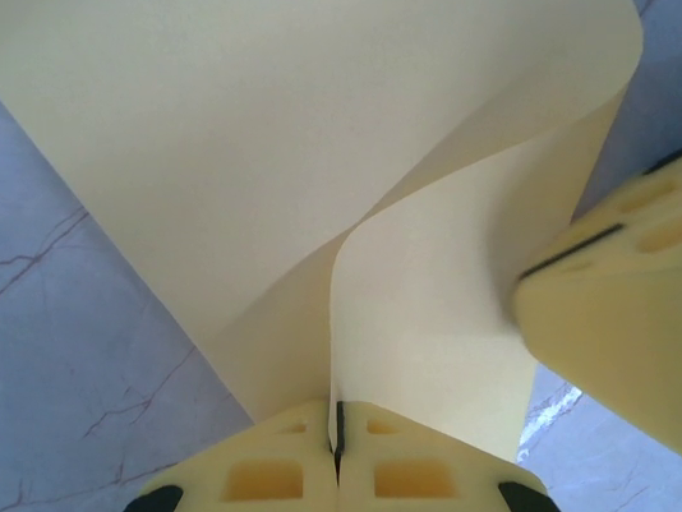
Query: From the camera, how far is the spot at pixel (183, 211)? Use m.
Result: approximately 0.080 meters
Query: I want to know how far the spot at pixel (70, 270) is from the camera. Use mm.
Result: approximately 76 millimeters
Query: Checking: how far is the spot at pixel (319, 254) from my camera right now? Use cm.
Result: approximately 8.8 centimeters
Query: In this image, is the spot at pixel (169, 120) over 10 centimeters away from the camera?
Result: no
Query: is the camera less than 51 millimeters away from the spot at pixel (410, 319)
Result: no
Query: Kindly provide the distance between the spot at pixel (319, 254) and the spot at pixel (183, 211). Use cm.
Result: approximately 2.4 centimeters
